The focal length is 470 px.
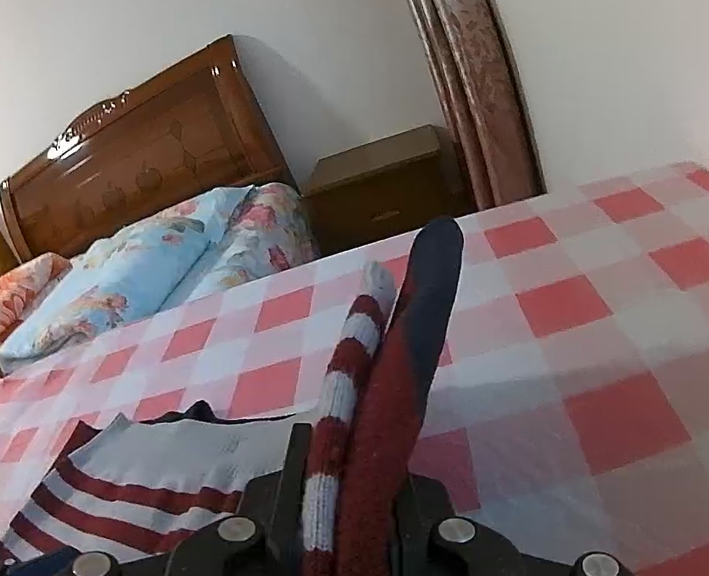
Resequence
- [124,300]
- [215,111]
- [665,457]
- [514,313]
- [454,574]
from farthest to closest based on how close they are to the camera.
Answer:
[215,111], [124,300], [514,313], [665,457], [454,574]

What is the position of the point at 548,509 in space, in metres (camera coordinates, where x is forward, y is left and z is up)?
(0.190, -0.091, -0.101)

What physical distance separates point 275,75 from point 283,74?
0.029 meters

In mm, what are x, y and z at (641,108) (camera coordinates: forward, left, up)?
(461, -340, 217)

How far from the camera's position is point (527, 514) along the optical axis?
19.2cm

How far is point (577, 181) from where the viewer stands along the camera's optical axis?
92.1cm

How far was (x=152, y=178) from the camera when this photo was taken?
171.9cm

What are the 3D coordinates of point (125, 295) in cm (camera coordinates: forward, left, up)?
(100.4, 52.3, -1.3)

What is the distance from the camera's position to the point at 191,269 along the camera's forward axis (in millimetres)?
1231

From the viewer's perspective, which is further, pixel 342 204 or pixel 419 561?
pixel 342 204

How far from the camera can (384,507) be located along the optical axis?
3.36 inches

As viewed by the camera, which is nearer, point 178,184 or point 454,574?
point 454,574

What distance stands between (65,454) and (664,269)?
0.500 meters

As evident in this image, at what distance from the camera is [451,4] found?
3.491 ft

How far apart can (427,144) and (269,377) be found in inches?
49.55

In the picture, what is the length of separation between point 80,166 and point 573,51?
186.4 cm

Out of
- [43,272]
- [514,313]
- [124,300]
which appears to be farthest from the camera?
[43,272]

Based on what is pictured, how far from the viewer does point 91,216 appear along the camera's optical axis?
1809mm

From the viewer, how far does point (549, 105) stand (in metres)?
0.917

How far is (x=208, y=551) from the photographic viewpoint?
2.72 inches

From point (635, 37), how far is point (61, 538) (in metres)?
0.694

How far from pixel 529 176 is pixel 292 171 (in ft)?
2.958
